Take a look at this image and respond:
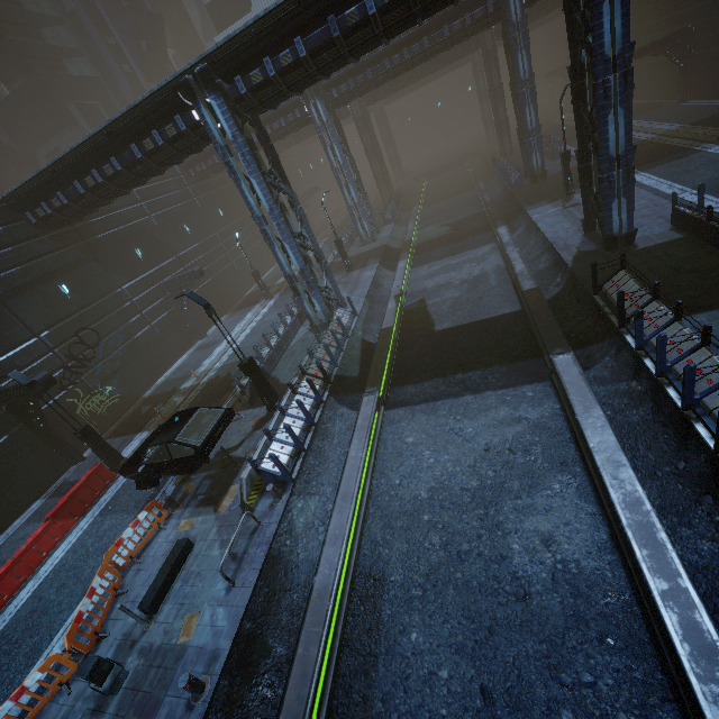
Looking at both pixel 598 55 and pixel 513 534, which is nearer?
pixel 513 534

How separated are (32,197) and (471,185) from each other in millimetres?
37509

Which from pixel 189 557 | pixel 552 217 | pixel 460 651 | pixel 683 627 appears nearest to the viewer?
pixel 683 627

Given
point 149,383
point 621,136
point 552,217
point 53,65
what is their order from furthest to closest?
point 53,65 → point 149,383 → point 552,217 → point 621,136

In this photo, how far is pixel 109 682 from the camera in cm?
815

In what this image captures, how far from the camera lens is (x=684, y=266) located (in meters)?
12.1

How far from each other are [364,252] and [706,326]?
24.7 meters

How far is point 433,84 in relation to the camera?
70.6 m

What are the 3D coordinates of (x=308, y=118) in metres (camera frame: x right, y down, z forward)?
(-3.87, -18.22, 27.19)

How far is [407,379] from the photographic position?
49.2ft

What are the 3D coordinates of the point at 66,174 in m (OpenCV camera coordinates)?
(-13.69, -8.64, 16.81)

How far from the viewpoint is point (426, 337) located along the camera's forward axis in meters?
17.1

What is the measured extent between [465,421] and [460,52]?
1546 inches

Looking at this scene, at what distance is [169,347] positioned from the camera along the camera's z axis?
84.3 ft

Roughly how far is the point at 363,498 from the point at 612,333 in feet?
30.2

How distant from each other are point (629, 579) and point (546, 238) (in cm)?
1613

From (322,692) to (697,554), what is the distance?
7.62 m

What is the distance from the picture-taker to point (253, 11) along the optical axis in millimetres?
43344

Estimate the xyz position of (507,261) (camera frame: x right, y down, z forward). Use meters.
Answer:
(8.22, -5.47, 20.00)

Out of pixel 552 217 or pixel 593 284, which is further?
pixel 552 217

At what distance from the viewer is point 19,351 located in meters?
17.5

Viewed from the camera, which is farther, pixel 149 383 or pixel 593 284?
pixel 149 383

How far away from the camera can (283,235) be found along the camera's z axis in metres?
16.8
